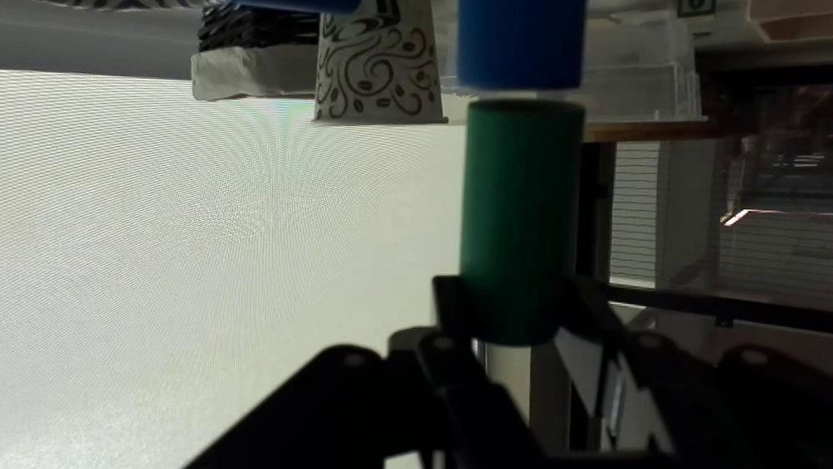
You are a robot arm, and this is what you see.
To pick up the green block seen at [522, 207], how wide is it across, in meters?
about 0.028 m
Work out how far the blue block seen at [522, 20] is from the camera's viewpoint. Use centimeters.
about 13.3 cm
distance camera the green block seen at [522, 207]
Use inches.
about 5.6 in
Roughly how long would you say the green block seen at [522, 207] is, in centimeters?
about 6.0 cm
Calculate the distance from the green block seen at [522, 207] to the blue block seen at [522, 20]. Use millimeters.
about 41 mm
